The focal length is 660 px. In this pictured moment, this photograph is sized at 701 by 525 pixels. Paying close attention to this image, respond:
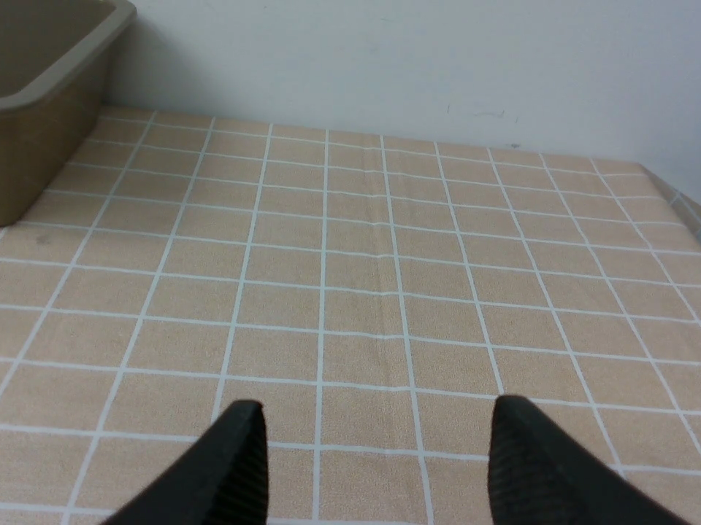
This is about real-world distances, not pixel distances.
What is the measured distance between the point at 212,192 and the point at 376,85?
184 mm

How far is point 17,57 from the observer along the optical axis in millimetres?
528

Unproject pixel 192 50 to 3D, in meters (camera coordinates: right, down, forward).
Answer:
(-0.131, -0.176, 0.556)

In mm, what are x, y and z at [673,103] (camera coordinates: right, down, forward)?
(285, -140, 587)

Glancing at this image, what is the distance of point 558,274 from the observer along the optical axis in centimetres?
44.8

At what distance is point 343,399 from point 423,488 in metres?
0.060

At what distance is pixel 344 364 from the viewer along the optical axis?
1.145 ft

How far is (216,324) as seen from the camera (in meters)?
0.364

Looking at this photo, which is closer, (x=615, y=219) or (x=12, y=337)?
(x=12, y=337)

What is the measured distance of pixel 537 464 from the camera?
92 millimetres

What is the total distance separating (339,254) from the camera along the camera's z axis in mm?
435

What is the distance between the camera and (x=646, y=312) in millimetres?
422

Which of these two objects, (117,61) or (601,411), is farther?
(117,61)

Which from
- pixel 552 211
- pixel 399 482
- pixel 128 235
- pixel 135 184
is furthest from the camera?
pixel 552 211

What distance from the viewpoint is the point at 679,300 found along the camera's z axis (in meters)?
0.439

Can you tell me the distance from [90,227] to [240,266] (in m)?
0.101

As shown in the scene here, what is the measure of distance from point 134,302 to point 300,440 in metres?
0.131

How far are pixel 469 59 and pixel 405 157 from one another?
9.8cm

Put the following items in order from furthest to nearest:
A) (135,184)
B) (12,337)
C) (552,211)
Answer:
(552,211)
(135,184)
(12,337)

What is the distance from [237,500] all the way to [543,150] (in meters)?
0.571

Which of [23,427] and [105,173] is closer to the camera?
[23,427]

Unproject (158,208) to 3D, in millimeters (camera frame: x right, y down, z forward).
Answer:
(-131, -37, 453)

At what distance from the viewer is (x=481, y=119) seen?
59.5 centimetres
